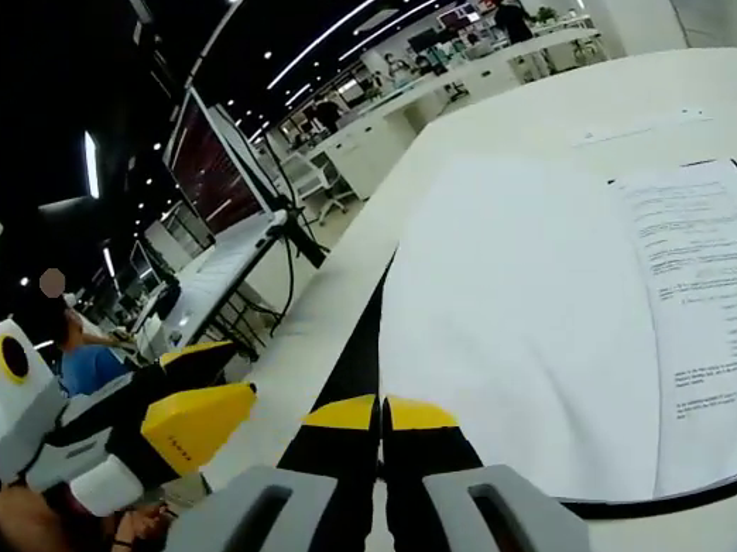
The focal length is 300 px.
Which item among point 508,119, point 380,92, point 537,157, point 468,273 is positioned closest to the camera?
point 468,273

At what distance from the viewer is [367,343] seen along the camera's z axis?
1.024 ft

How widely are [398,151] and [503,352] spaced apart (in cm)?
249.8

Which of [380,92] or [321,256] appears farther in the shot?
[380,92]

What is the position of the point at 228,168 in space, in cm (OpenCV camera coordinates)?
(-20.8, -15.7, 38.6)

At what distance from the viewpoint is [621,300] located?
15.5cm

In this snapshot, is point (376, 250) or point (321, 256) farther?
point (321, 256)

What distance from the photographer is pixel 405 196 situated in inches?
21.94

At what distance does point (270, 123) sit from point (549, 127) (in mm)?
5980

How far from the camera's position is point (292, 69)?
4.667 meters

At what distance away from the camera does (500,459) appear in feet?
0.467

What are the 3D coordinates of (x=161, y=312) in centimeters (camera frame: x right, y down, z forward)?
(-43.6, 7.9, 51.8)

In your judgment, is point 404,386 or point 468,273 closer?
point 404,386

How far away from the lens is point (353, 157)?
8.610 ft

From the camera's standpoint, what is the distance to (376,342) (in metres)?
0.305

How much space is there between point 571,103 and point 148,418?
747 mm

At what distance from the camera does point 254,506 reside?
0.147 feet

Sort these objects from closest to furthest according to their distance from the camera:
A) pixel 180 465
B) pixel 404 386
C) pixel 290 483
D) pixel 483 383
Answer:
pixel 290 483, pixel 180 465, pixel 483 383, pixel 404 386

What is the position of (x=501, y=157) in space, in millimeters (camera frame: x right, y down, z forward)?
(225, -200, 442)

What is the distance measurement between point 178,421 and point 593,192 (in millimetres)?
374

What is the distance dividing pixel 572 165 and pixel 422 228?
23.5cm

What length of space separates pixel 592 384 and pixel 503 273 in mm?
143

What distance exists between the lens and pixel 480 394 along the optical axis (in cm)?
18.8
